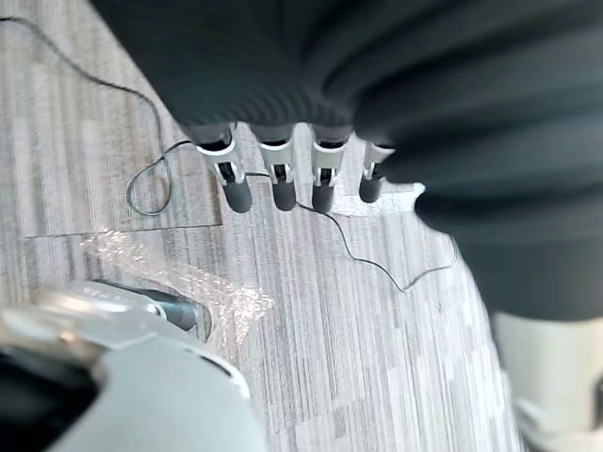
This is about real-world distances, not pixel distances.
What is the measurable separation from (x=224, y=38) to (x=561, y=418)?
0.475 ft

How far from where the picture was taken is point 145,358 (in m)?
0.12

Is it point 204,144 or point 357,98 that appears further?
point 204,144

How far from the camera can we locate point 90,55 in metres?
0.56

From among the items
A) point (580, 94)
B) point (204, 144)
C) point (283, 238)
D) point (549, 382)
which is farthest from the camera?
point (283, 238)

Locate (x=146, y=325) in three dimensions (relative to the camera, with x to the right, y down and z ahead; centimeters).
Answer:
(-8.5, 4.7, 15.0)

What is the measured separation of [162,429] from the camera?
9.4cm

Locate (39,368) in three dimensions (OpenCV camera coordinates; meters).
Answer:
(-0.114, 0.056, 0.119)

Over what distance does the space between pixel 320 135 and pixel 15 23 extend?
2.529 feet

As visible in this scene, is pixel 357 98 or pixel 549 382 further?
pixel 549 382

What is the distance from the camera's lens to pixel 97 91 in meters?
0.56

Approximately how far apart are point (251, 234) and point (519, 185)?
616 mm

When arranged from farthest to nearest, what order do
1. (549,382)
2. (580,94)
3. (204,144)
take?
(204,144), (549,382), (580,94)

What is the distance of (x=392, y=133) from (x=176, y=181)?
60.9 centimetres

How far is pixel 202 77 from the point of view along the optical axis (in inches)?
2.85

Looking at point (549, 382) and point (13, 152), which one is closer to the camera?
point (549, 382)

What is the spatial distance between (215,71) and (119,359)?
0.374 ft

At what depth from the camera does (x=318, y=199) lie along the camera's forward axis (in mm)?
182

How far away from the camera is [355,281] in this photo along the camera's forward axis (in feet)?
2.51

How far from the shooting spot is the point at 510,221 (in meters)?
0.06

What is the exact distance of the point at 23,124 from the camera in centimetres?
49.9

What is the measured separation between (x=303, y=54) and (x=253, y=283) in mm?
606

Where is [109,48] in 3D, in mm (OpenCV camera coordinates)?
(-406, -379, 579)
